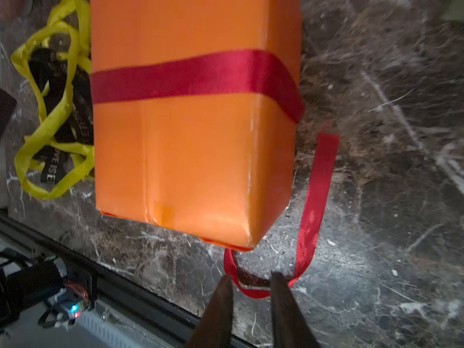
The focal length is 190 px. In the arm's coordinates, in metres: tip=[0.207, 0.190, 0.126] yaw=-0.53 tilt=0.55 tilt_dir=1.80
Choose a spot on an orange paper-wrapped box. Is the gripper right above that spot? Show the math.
Orange paper-wrapped box: pixel (195, 76)
Where the gripper would land: (296, 216)
Offset right in the image ≈ -0.039 m
Offset up in the image ≈ 0.100 m
Image right, in the arm's axes = (cos(yaw), sin(yaw)) = (cos(-0.53), sin(-0.53)) = (0.863, -0.506)
Image up, in the arm's axes = (-sin(yaw), cos(yaw)) = (0.506, 0.863)
Move = offset right · image right + offset up · image up = -0.039 · (0.863, -0.506) + 0.100 · (0.506, 0.863) = (0.017, 0.106) m
Target = tip + move = (0.207, 0.190) + (0.017, 0.106) = (0.224, 0.296) m
Length of the move = √(0.017² + 0.106²) = 0.107 m
Lined up (within 0.02 m)? 0.107 ≥ 0.02, so no
